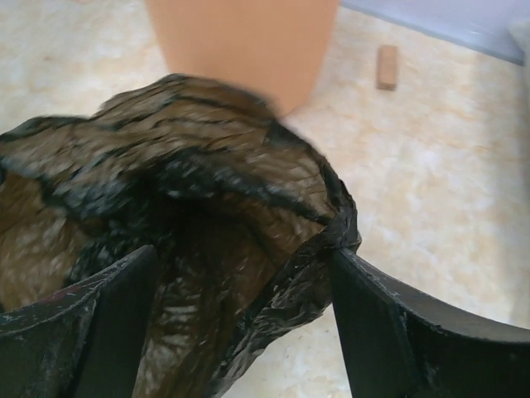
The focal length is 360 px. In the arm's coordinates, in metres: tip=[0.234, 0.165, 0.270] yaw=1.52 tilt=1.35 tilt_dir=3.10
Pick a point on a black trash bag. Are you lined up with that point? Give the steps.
Black trash bag: at (179, 173)
Where the gripper would land, going straight down: (247, 333)
Gap right in the image ≈ -0.041 m
Gap up in the image ≈ 0.068 m
Image right, in the arm's axes = (cos(yaw), sin(yaw)) = (cos(1.52), sin(1.52)) = (0.051, 0.999)
Image up, in the arm's axes = (-sin(yaw), cos(yaw)) = (-0.999, 0.051)
Move = gap right × image right + gap up × image up = -0.041 × (0.051, 0.999) + 0.068 × (-0.999, 0.051) = (-0.070, -0.037) m
New position = tip + move = (0.234, 0.165) + (-0.070, -0.037) = (0.164, 0.128) m
Length of the move = √((-0.070)² + (-0.037)²) = 0.079 m
Lined up (within 0.02 m)? 0.079 ≥ 0.02, so no
